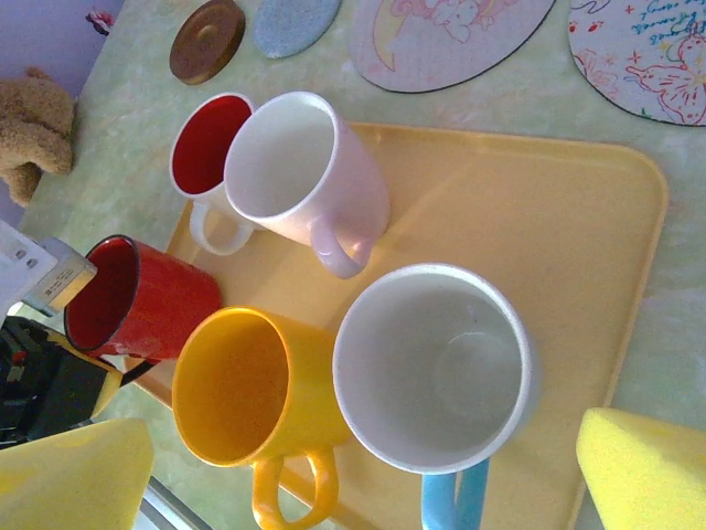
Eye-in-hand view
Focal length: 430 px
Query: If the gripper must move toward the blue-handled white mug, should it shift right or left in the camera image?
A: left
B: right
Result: B: right
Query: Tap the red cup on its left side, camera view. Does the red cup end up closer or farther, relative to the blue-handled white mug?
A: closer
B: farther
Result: A: closer
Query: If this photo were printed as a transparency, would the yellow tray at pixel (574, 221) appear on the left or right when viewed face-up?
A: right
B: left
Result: A: right
